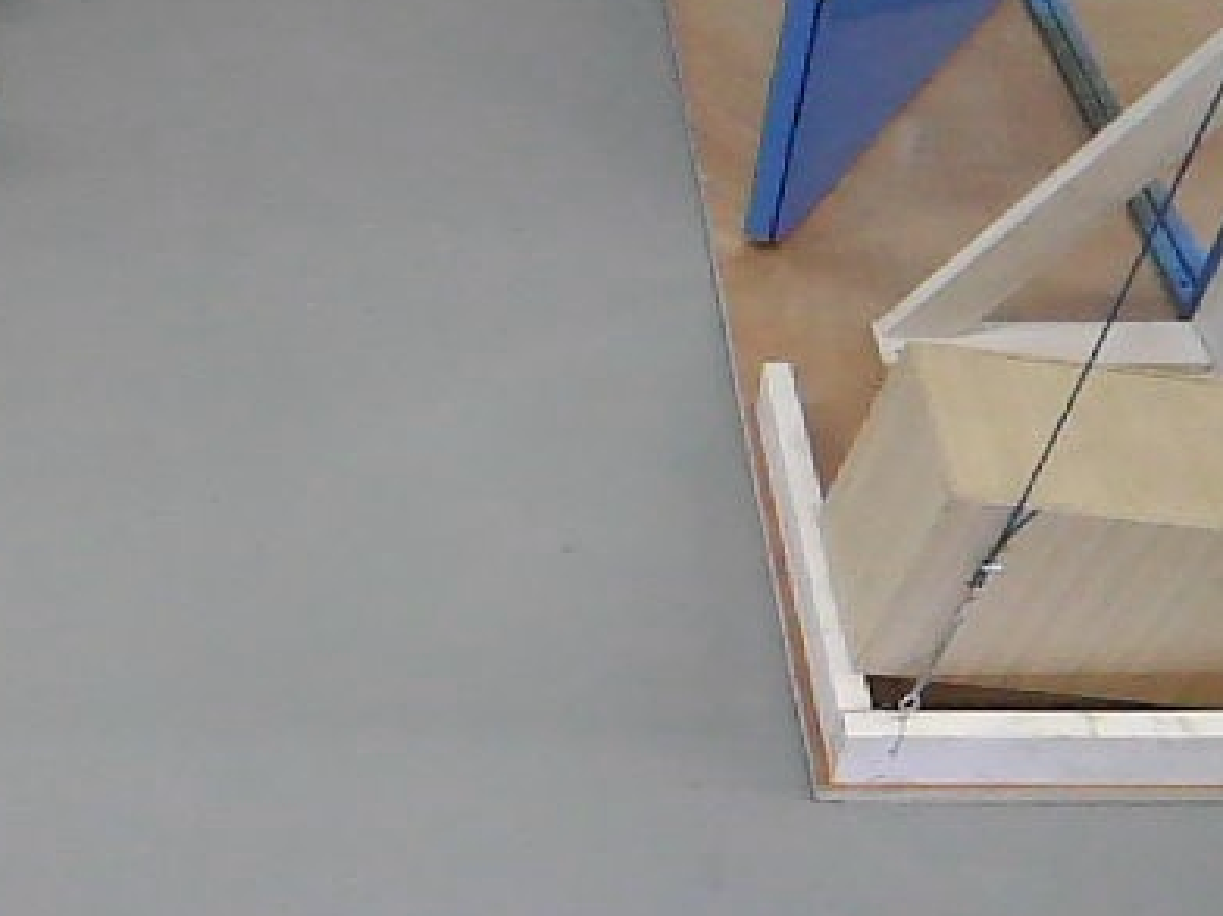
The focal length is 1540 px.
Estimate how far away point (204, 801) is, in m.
1.537
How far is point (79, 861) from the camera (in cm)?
149.3
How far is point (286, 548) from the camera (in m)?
1.759
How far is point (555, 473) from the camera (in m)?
1.838
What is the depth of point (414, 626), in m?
1.679
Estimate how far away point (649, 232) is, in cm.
210.2
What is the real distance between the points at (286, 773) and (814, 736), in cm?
53.4
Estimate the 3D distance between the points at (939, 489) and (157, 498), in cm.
90.4
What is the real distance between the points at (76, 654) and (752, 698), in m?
0.724
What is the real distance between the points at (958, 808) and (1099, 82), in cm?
140.7
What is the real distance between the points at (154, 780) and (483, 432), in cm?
61.3
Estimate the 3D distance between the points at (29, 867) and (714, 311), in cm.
113.3
